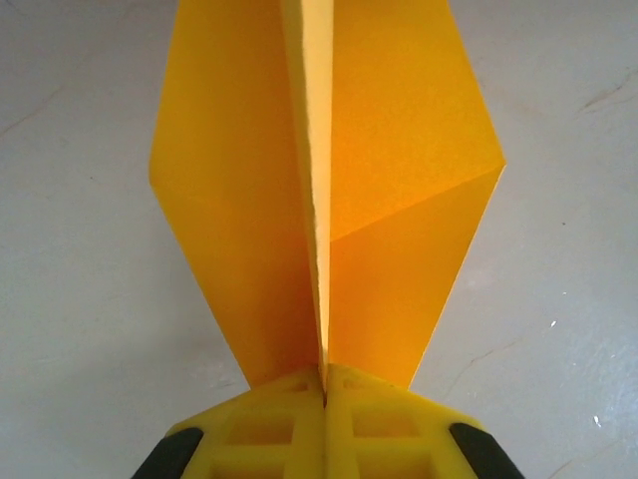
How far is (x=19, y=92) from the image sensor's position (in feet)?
0.308

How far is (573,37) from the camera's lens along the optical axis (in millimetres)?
115

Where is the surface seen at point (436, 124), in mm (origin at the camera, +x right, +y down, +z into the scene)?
(23, -23, 78)

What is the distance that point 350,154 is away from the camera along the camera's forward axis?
0.254 ft

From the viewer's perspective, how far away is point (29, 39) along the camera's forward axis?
0.301ft

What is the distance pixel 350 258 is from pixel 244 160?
2.9cm

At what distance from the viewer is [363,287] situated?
0.284ft

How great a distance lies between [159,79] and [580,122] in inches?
4.89

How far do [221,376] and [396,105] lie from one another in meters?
0.091

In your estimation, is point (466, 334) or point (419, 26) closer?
point (419, 26)

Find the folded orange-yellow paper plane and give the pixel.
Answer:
(329, 200)

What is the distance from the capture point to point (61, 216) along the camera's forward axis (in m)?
0.101

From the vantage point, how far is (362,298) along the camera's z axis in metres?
0.088

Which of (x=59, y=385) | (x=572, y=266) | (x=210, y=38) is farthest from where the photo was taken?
(x=572, y=266)

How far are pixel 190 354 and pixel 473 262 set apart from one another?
0.300 ft

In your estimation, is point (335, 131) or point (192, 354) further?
point (192, 354)

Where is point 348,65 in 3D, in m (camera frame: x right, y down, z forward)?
(0.006, -0.035, 0.078)

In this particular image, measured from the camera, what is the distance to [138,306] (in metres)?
0.110
